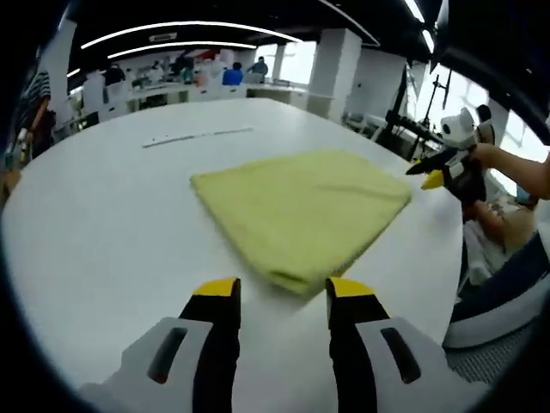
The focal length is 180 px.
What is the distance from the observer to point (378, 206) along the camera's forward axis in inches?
10.46

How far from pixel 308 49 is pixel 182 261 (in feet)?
19.443

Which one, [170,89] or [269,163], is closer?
[269,163]

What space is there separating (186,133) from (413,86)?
3.236ft

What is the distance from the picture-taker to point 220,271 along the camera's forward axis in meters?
0.145

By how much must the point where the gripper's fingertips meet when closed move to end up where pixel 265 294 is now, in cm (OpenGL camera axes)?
(-1.2, -2.5, -1.2)

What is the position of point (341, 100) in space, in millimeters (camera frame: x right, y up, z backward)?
(1384, 2404, -3656)

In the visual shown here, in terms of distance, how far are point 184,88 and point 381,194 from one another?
2.408 metres

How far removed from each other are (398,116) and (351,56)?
13.448ft

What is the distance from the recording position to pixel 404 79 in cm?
52.7

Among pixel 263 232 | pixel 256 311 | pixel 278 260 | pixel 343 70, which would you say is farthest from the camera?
pixel 343 70

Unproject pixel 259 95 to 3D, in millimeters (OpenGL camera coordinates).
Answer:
(-461, 2089, -3098)

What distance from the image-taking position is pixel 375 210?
0.842 ft

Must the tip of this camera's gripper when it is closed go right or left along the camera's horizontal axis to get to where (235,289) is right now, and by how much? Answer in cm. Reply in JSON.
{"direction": "left", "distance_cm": 2.3}

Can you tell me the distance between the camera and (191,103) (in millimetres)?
731

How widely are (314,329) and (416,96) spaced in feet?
3.549

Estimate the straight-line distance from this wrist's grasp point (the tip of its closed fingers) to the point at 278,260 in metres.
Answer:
0.035

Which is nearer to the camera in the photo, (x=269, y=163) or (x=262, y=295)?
(x=262, y=295)

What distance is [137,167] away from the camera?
247mm

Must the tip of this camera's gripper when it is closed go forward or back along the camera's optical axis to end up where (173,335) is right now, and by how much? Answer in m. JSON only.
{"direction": "back", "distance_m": 0.076}

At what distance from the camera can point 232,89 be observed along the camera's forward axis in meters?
1.988

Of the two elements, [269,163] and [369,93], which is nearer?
[269,163]

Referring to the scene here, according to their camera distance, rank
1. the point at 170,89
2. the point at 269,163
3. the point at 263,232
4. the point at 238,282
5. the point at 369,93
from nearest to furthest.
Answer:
the point at 238,282, the point at 263,232, the point at 269,163, the point at 170,89, the point at 369,93

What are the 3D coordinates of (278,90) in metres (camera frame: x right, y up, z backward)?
(-0.067, 1.906, -2.704)

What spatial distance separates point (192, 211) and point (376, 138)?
7.198 feet

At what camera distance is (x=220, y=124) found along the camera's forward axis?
1.548ft

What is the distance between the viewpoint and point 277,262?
6.15 inches
